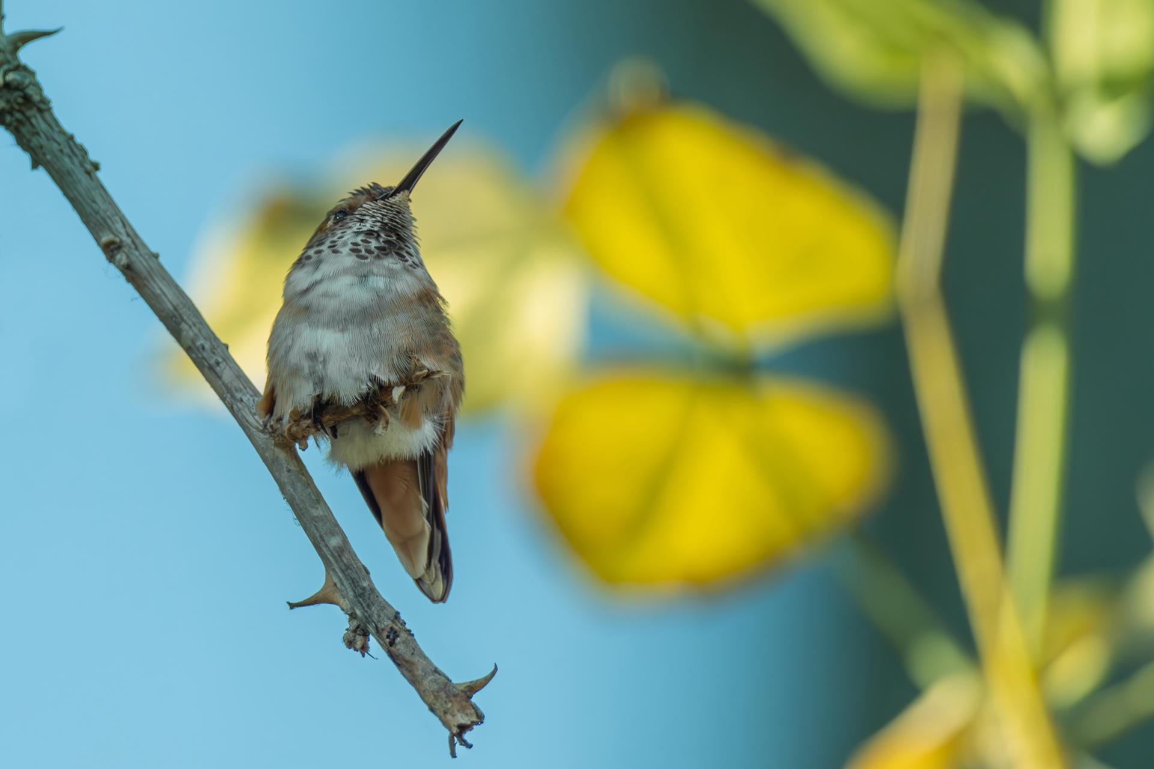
Tell me if the hummingbird is beyond 20 in from the camera.
[A] Yes [B] No
B
Tell me if pixel column 387, row 447 is beyond 4.9 in from the camera.
[A] No [B] Yes
B
Tell me if pixel column 296, row 388 is beyond 19 in from the camera.
[A] Yes [B] No
B
Tell me if pixel column 382, row 477 is beyond 20 in from the camera.
[A] No [B] Yes
A
Tell me if pixel column 1051, row 332 is beyond 7 in from the camera.
[A] Yes [B] No
A
How distant is pixel column 387, row 447 from the hummingbird near column 368, row 352?
[A] 1.7 in [B] 0.8 in
B
